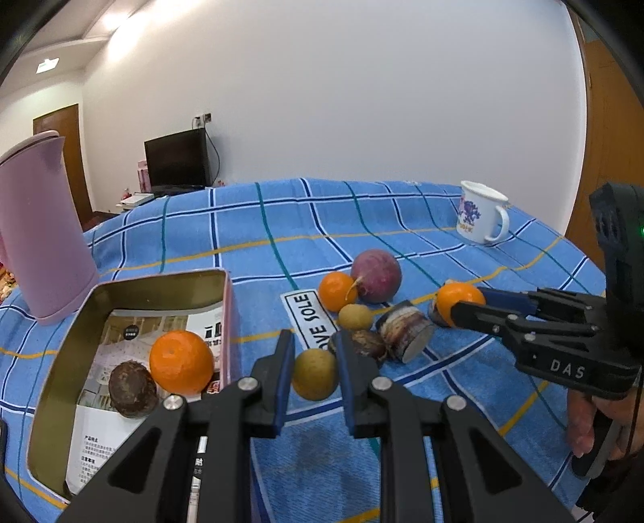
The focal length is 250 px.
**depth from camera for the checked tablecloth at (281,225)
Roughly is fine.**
Depth: 36 cm.

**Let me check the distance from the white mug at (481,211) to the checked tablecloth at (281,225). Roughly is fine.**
It comes to 34 cm.

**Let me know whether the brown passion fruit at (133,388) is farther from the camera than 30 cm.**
No

